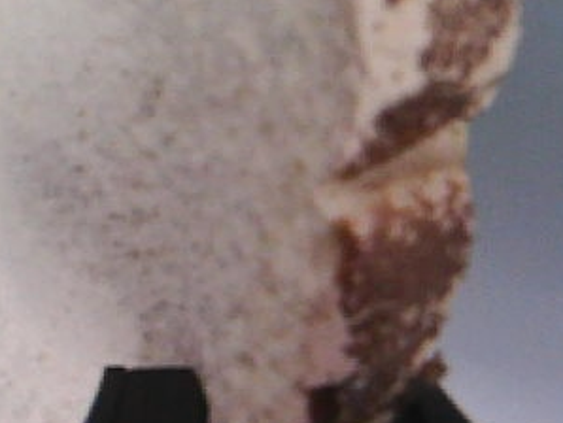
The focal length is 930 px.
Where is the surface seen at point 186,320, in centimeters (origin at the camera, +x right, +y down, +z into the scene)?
(-1.1, 1.2, 10.3)

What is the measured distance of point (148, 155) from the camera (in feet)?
0.343

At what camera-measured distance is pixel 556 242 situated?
0.134m

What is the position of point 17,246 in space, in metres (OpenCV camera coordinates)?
(-0.038, 0.005, 0.134)

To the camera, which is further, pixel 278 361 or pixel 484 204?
pixel 484 204

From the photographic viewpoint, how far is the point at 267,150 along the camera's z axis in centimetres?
8.7

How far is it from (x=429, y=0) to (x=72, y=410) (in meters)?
0.080

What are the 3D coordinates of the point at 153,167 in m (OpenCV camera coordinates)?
(-0.014, -0.005, 0.104)

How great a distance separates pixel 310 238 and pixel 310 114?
0.011m

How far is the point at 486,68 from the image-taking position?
0.080 m

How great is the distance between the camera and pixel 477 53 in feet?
0.258

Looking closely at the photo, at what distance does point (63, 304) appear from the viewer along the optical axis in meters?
0.127

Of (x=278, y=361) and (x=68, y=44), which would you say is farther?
(x=68, y=44)

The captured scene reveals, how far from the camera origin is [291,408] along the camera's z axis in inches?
3.44

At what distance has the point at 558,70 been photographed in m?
0.130

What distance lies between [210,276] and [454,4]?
0.126ft

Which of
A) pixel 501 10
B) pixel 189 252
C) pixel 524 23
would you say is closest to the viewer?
pixel 501 10

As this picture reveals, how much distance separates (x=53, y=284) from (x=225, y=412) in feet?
0.140

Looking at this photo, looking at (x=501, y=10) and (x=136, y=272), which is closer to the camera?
(x=501, y=10)

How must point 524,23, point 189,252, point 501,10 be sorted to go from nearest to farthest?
point 501,10, point 189,252, point 524,23

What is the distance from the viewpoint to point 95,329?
0.121m

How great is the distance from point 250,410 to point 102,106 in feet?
0.135

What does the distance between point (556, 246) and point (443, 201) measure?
0.056 m
